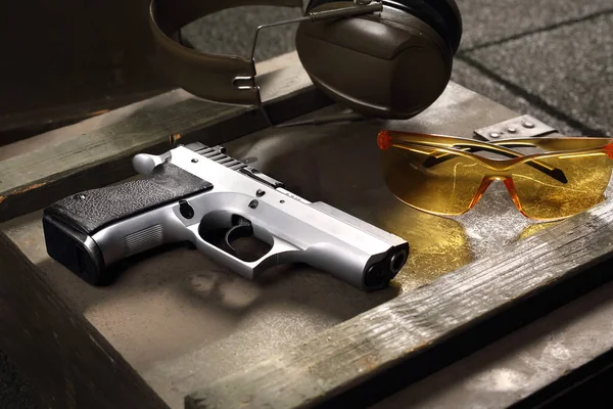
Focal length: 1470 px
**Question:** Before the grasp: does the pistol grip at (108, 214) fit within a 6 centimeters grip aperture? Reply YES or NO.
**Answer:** YES

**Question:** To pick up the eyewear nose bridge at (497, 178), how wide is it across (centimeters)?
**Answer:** 2.3 centimeters

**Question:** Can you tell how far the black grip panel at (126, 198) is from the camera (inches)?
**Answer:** 32.0 inches

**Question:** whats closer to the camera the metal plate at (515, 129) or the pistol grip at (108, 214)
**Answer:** The pistol grip

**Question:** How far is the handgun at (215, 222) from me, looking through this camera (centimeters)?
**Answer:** 83.4 centimeters

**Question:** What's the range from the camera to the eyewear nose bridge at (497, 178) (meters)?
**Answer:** 0.850 meters

